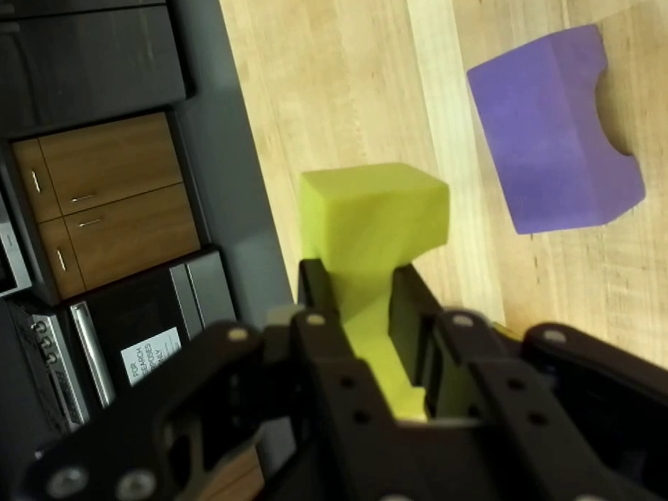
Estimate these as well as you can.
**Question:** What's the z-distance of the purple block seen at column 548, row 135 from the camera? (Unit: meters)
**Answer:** Roughly 0.211 m.

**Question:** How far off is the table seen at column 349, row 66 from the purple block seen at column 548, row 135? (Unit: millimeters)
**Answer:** Around 156 mm, point to point.

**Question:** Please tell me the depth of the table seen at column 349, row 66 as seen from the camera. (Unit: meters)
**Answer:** 0.338 m, roughly.

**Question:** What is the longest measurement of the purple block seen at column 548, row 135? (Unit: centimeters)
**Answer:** Around 7.7 cm, longest side.

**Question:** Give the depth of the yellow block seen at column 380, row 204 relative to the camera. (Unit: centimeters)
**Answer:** I'd say 15.3 cm.

